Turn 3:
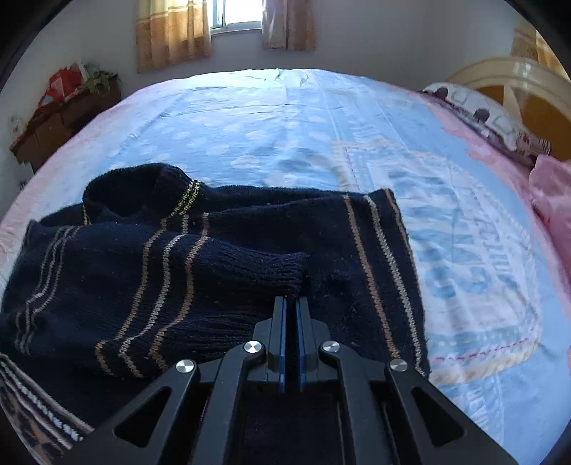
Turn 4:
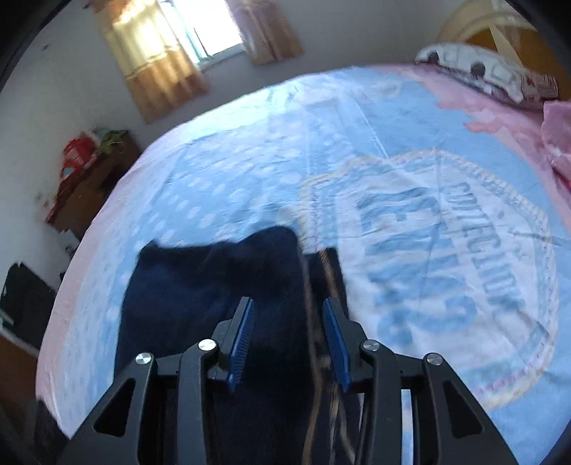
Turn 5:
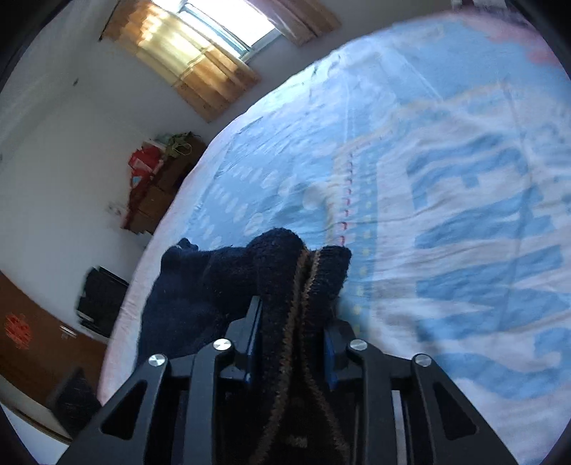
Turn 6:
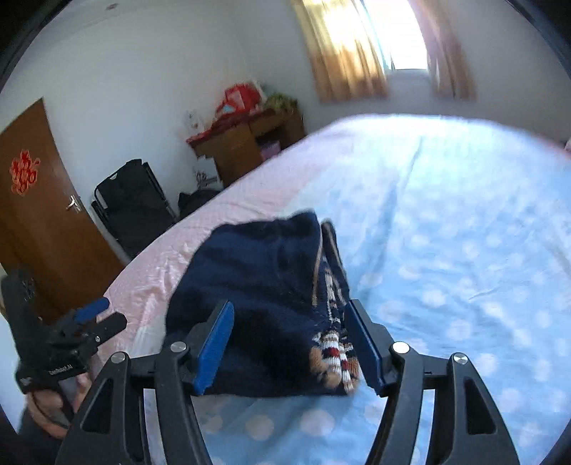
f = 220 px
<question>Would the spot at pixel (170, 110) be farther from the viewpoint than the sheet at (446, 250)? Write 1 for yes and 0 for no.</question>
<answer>1</answer>
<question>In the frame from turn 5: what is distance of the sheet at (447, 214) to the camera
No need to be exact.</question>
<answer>I'd estimate 10 cm.</answer>
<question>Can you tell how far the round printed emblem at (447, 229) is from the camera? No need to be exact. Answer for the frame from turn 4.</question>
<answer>I'd estimate 18 cm.</answer>
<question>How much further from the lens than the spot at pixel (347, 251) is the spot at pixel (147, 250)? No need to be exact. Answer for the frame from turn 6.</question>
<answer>Something like 21 cm.</answer>
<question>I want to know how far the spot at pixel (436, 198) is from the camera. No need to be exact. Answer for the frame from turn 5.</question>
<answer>It's roughly 11 cm from the lens.</answer>
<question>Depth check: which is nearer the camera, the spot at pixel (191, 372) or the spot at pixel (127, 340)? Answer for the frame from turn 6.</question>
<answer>The spot at pixel (191, 372) sits closer.</answer>
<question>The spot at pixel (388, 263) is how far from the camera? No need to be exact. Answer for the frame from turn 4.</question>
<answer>The spot at pixel (388, 263) sits about 19 cm away.</answer>
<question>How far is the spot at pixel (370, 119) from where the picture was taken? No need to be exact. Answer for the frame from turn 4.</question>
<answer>35 cm, roughly.</answer>
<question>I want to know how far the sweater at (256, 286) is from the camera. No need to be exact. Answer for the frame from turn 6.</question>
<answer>Depth: 26 cm.</answer>
